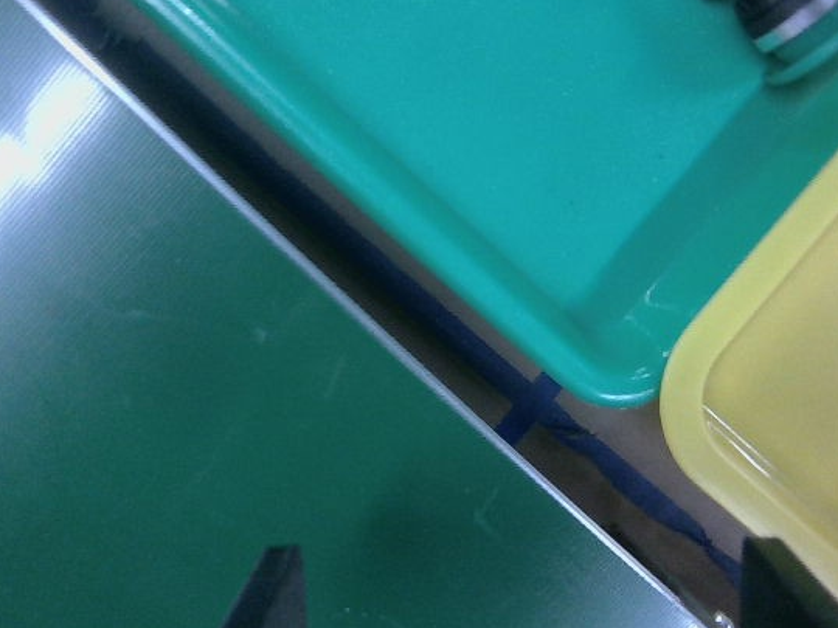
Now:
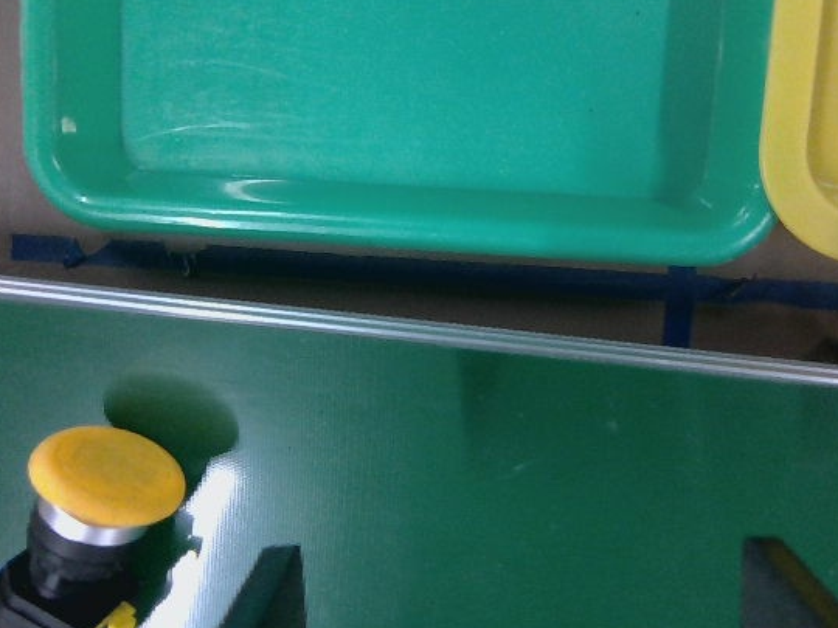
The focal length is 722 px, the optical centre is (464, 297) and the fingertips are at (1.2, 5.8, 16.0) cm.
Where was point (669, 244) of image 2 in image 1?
[558, 354]
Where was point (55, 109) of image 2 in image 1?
out of view
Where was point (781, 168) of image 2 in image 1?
[693, 359]
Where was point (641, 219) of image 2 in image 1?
[547, 317]
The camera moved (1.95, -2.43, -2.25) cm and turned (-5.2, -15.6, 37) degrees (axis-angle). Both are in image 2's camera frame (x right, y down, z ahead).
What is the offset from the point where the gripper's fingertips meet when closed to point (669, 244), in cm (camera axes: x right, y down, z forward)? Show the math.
Match in image 1: (558, 354)
Lens distortion: small
Without the rotation = (558, 354) rotated by (5.2, 15.6, -37) degrees = (753, 156)
Shift in y = 156 - 244 = -88 px
Pixels from centre = 156 - 297 = -141 px
Depth = (focal length × move down - pixels from centre × move ahead) / shift = (722 × (-2.43) - (-141) × (-2.25)) / (-88) = (-1754.46 - 317.25) / (-88) = -2071.71 / (-88) = 23.5 cm
Right of the camera = (x - centre x) × depth / focal length = (669 - 464) × 23.5 / 722 = 6.7 cm
Down from the camera = (y - centre y) × depth / focal length = (244 - 297) × 23.5 / 722 = -1.7 cm
From the fingertips = (right, down, depth) - fingertips = (6.7, -1.7, 23.5) - (1.2, 5.8, 16.0) = (5.5, -7.5, 7.5) cm
Would closing now pinch that exact spot? no
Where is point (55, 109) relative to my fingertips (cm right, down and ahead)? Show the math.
Match in image 1: out of view, so can't triangulate
Estimated depth ≈ 24.1 cm
Right of the camera = (x - centre x) × depth / focal length = (55 - 464) × 24.1 / 722 = -13.7 cm
Down from the camera = (y - centre y) × depth / focal length = (109 - 297) × 24.1 / 722 = -6.3 cm
From the fingertips = (right, down, depth) - fingertips = (-13.7, -6.3, 24.1) - (1.2, 5.8, 16.0) = (-14.9, -12.1, 8.1) cm
Would closing now pinch that exact spot? no
